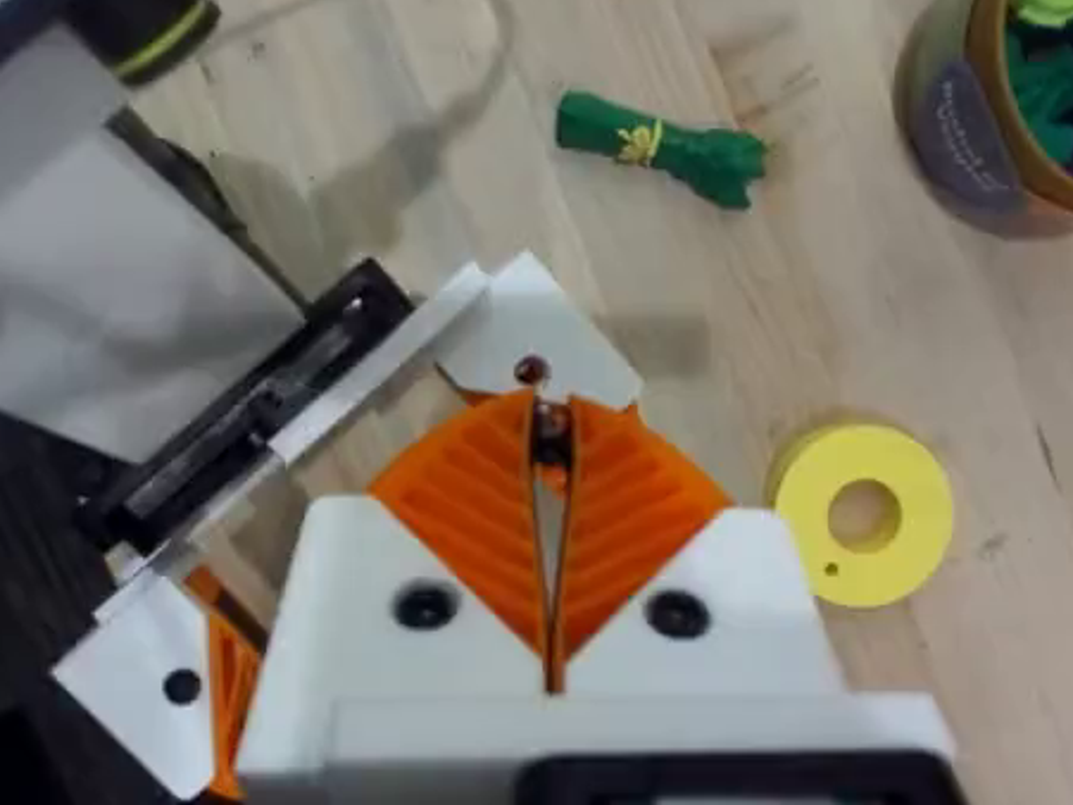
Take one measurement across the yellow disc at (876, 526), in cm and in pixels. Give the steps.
Physical size ≈ 9.0 cm
Edges: (827, 427), (909, 591)
Size in pixels = √((909 - 827)² + (591 - 427)²) = 183 px
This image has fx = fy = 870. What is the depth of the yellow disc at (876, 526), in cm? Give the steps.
Depth = focal length · physical size / size in pixels = 870 · 9.0 / 183 = 42.8 cm
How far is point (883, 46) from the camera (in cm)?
42.5
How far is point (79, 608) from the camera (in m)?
1.104
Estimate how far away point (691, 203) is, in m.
0.422
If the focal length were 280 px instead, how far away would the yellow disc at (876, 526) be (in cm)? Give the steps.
Depth = focal length · physical size / size in pixels = 280 · 9.0 / 183 = 13.8 cm
